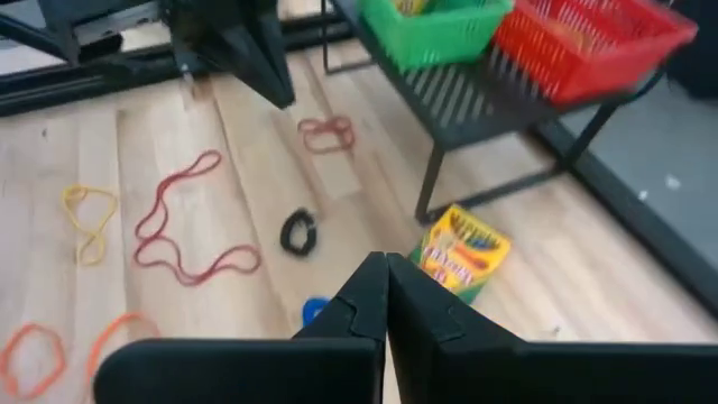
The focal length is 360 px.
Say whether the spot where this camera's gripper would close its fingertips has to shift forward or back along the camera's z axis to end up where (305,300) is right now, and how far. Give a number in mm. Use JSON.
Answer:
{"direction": "forward", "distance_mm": 250}

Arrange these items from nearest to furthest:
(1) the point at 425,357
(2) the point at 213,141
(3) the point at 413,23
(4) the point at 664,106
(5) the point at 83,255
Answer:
(1) the point at 425,357, (3) the point at 413,23, (5) the point at 83,255, (2) the point at 213,141, (4) the point at 664,106

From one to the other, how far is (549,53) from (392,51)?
0.452 feet

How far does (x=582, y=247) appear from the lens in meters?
0.40

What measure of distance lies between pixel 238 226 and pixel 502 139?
1.179 feet

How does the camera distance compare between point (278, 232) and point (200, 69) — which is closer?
point (278, 232)

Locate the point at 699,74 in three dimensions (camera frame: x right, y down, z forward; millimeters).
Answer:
(1734, -653, 1821)

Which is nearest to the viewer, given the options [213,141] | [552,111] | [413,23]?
[413,23]

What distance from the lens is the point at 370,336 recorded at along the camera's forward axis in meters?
0.06

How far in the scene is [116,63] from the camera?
20.24 inches

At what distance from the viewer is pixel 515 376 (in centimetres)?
3.8

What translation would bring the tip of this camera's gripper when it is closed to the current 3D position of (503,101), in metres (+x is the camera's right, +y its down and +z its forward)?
(0.123, -0.112, 0.219)

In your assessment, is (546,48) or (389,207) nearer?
(546,48)

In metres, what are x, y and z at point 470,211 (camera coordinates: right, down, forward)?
(0.134, 0.008, 0.425)

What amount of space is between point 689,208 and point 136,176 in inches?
76.27

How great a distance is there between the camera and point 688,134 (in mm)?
1734

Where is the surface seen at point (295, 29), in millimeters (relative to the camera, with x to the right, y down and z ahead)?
(-103, -298, 619)

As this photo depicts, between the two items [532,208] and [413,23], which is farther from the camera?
[532,208]

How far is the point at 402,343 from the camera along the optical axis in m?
0.08

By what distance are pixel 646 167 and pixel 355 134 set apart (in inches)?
67.28

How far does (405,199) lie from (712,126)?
2186mm

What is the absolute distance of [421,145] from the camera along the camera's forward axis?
1.592 feet

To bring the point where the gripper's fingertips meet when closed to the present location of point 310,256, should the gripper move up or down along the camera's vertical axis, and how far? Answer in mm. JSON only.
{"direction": "down", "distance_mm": 37}

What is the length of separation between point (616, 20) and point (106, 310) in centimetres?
56.6

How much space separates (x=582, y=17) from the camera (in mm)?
375

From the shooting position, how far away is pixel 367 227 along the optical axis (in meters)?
0.41

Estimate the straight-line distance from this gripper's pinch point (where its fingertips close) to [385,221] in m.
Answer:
0.31
